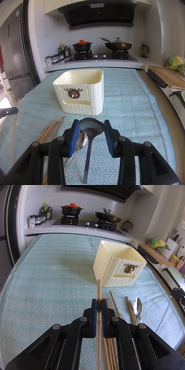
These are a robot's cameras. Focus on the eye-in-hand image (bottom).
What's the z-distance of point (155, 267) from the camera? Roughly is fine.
Point (155, 267) is at a depth of 529 millimetres.
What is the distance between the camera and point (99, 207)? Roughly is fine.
By my estimate, point (99, 207) is 934 millimetres from the camera.
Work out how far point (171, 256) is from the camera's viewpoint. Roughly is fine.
From the viewpoint of this photo, point (171, 256) is 701 millimetres away.
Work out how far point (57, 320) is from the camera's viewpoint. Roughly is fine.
The distance from the camera to point (57, 320) comes out to 195 millimetres.
